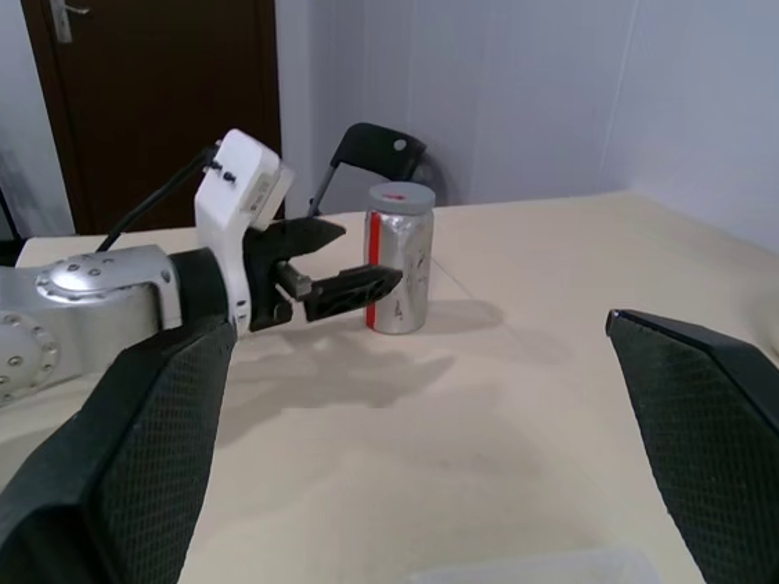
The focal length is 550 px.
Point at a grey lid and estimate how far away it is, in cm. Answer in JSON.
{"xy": [389, 197], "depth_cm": 38.9}
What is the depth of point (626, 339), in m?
0.096
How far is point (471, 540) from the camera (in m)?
0.256
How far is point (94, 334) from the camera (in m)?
0.261
